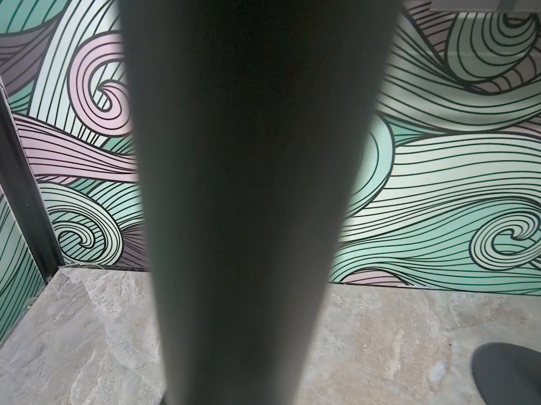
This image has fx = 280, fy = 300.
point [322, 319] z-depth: 41 cm
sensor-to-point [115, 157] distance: 37 cm
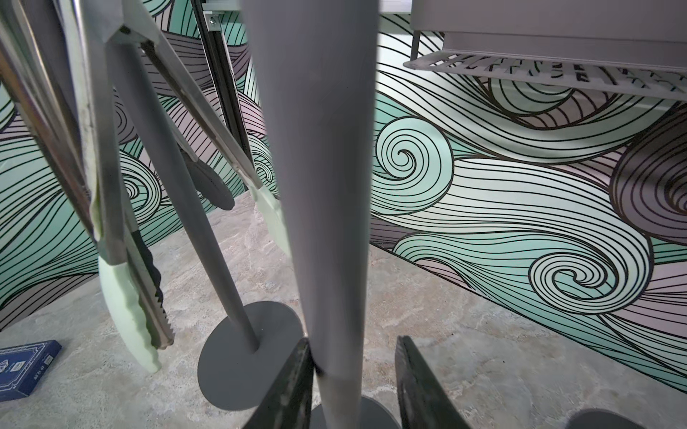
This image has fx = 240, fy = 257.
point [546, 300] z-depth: 38 cm
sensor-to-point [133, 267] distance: 15 cm
